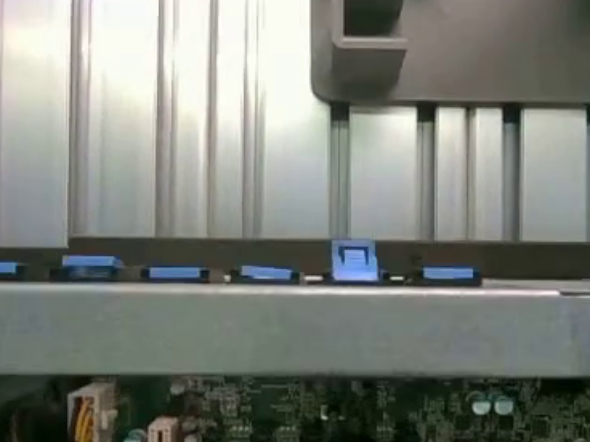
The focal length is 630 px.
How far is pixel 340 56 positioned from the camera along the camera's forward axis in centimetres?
26.1

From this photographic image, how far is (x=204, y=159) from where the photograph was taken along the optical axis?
29.4 centimetres

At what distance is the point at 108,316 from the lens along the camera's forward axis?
120 mm

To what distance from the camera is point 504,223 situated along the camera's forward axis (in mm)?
285

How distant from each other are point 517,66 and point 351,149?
0.277ft

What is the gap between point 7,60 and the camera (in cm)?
30.1

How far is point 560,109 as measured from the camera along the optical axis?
28.8 cm

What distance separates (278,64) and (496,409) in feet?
0.59

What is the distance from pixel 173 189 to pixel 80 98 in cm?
5.9

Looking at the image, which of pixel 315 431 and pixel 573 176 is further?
pixel 573 176

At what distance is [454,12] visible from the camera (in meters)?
0.29

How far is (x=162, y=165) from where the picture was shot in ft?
0.97

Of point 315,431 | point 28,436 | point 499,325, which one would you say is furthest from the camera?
point 315,431

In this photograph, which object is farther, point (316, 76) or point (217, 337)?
point (316, 76)

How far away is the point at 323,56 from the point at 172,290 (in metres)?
0.19

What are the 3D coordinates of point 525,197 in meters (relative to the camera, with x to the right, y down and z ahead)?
(0.106, -0.011, 0.285)

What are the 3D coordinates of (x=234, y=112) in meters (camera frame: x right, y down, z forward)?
(-0.027, -0.049, 0.294)

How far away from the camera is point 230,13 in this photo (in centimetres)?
29.8

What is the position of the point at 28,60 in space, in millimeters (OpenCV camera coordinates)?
(-120, -72, 301)

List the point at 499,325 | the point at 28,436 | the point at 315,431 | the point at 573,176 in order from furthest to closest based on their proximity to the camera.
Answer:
the point at 573,176 > the point at 315,431 > the point at 28,436 > the point at 499,325

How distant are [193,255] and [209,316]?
161 mm

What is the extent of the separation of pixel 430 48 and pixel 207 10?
10.3 cm
